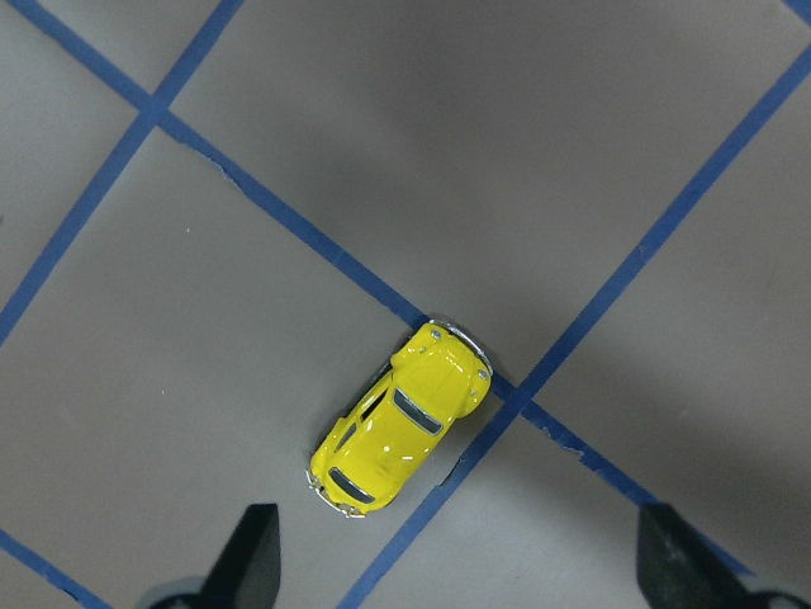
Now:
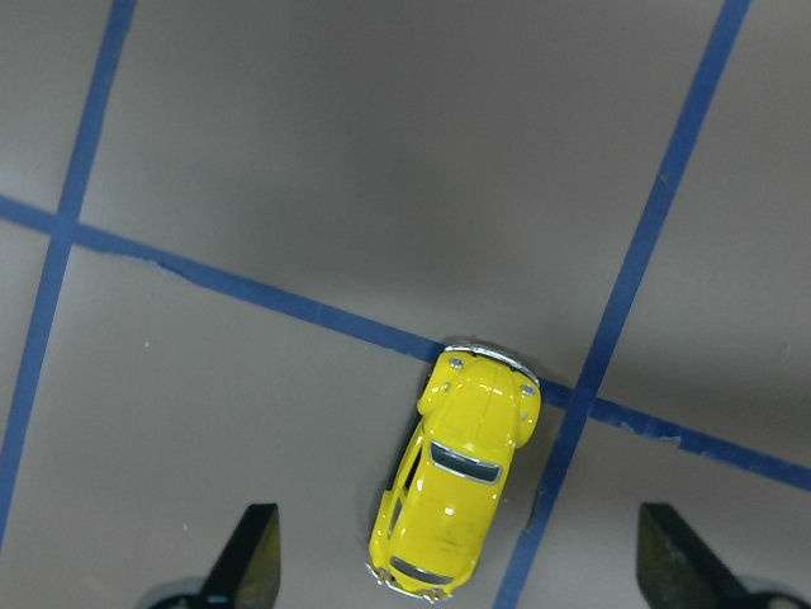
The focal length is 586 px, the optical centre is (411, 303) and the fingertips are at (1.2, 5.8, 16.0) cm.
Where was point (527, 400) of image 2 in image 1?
[480, 382]
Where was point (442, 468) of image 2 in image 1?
[399, 410]
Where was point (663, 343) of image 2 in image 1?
[598, 373]
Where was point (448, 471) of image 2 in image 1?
[402, 414]
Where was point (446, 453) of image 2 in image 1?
[405, 400]
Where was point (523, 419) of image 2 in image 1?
[472, 395]
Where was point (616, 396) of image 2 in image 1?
[547, 404]
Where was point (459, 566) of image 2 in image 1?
[383, 490]
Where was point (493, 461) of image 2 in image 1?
[438, 419]
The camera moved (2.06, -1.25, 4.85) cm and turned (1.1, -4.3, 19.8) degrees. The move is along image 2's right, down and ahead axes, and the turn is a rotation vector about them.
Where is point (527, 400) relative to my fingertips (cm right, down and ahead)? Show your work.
Match in image 1: (480, 382)
Lens distortion: small
Without the rotation = (480, 382) rotated by (-1.1, 4.3, -19.8) degrees = (550, 358)
Parallax in y = 358 - 400 = -42 px
Pixels from centre = 358 - 303 = 55 px
Depth = (focal length * move down - pixels from centre * move ahead) / parallax = (586 * (-1.25) - 55 * 4.85) / (-42) = (-732.5 - 266.75) / (-42) = -999.25 / (-42) = 23.8 cm
Right of the camera = (x - centre x) * depth / focal length = (527 - 411) * 23.8 / 586 = 4.7 cm
Down from the camera = (y - centre y) * depth / focal length = (400 - 303) * 23.8 / 586 = 3.9 cm
Offset = (right, down, depth) - fingertips = (4.7, 3.9, 23.8) - (1.2, 5.8, 16.0) = (3.5, -1.9, 7.8) cm
If I closed now, would that point be between the fingertips? no
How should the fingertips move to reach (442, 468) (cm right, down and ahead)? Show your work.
Match in image 1: (399, 410)
Lens distortion: small
Without the rotation = (399, 410) rotated by (-1.1, 4.3, -19.8) degrees = (481, 412)
Parallax in y = 412 - 468 = -56 px
Pixels from centre = 412 - 303 = 109 px
Depth = (focal length * move down - pixels from centre * move ahead) / parallax = (586 * (-1.25) - 109 * 4.85) / (-56) = (-732.5 - 528.65) / (-56) = -1261.15 / (-56) = 22.5 cm
Right of the camera = (x - centre x) * depth / focal length = (442 - 411) * 22.5 / 586 = 1.2 cm
Down from the camera = (y - centre y) * depth / focal length = (468 - 303) * 22.5 / 586 = 6.3 cm
Offset = (right, down, depth) - fingertips = (1.2, 6.3, 22.5) - (1.2, 5.8, 16.0) = (0.0, 0.5, 6.5) cm
If I closed now, would that point be between the fingertips? no
